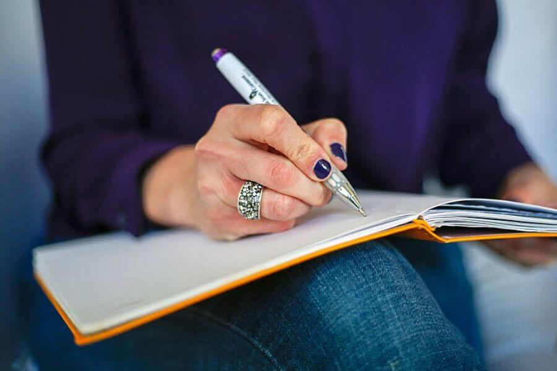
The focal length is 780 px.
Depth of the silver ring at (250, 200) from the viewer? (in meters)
Approximately 0.419 meters.
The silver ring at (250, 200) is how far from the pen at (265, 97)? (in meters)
Roughly 0.069 meters in a straight line.
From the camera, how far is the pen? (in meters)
Somewhere near 0.453 meters.
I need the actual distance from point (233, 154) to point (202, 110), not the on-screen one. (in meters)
Straight line: 0.186 meters.
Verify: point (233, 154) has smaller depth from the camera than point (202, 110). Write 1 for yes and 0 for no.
1
